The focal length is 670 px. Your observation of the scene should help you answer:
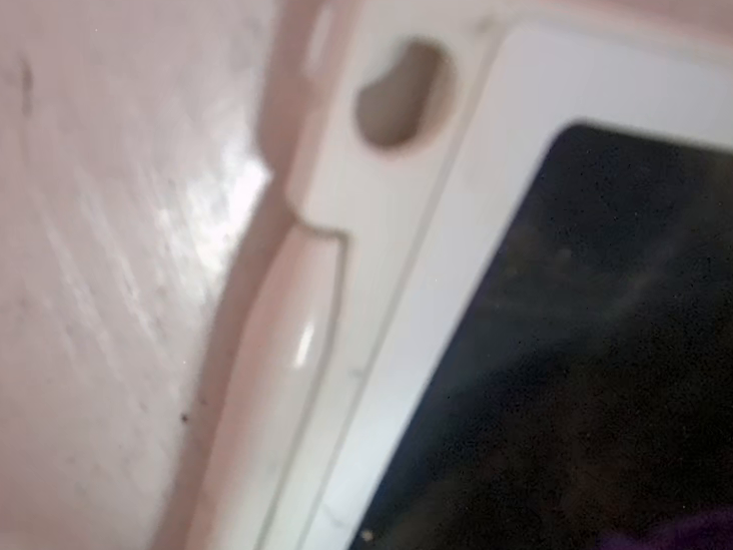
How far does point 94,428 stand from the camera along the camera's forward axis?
66 millimetres

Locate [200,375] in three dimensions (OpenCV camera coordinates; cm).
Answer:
(-1.8, 1.0, 6.9)

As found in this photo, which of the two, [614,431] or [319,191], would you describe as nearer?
[319,191]

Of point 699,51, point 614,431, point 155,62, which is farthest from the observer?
point 614,431

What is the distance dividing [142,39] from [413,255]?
0.101 feet

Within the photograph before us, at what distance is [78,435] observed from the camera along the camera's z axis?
0.066 m

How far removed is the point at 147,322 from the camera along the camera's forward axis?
0.063m

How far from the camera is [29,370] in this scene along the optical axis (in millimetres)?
60

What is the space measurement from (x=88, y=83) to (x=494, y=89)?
34mm

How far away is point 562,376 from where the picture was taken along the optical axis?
0.086 m

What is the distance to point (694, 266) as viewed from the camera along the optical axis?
85 mm

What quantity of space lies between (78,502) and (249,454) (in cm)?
2.1

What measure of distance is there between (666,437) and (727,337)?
1.5 cm

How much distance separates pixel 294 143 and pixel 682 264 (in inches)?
1.79

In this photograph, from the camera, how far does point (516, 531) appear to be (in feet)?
0.328

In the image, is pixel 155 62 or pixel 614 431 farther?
pixel 614 431

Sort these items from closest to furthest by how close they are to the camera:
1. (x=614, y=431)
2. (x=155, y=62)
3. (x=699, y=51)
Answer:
(x=155, y=62), (x=699, y=51), (x=614, y=431)

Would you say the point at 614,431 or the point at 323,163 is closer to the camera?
the point at 323,163

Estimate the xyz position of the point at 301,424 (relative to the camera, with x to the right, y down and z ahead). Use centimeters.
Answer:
(-0.7, 1.5, 7.2)

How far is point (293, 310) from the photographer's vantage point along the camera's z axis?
0.212 feet

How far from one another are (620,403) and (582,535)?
24 mm

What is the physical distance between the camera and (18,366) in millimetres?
59

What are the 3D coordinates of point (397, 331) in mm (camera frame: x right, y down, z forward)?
(2, 5, 72)
